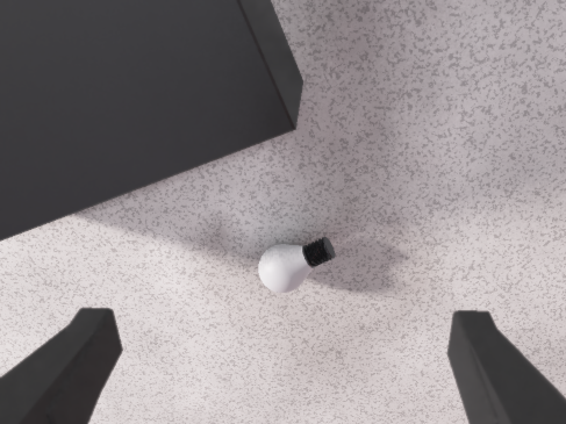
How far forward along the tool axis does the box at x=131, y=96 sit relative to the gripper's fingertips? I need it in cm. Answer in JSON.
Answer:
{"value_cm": 6.5}
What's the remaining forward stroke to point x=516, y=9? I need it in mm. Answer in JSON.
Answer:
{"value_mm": 121}
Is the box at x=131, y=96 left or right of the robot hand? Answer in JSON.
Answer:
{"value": "left"}
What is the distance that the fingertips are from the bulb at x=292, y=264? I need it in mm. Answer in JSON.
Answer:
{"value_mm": 120}
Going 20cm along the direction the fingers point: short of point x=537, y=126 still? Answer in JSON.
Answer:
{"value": false}
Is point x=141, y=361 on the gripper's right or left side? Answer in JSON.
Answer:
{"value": "left"}
